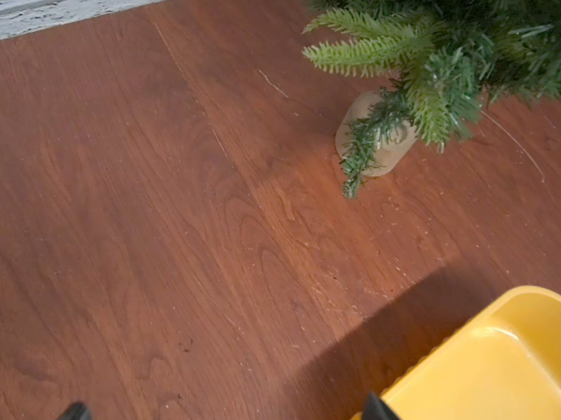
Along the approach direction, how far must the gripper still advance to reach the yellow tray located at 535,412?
15.8 centimeters
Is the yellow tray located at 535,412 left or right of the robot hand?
right
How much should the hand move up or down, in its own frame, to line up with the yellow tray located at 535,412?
down by 22.6 centimeters
